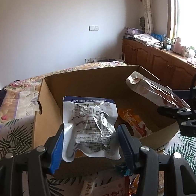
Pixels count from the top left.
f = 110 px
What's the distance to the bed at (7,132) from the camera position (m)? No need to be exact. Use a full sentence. The camera is separated from the bed at (7,132) by 0.28 m.
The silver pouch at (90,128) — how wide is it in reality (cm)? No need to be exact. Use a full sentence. The physical width of the silver pouch at (90,128) comes out to 5 cm.
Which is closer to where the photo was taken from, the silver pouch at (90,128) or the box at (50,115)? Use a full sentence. Looking at the silver pouch at (90,128) and the box at (50,115), the camera sits closer to the silver pouch.
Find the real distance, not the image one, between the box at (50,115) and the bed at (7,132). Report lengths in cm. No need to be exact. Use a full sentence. The distance of the box at (50,115) from the bed at (7,132) is about 19 cm.
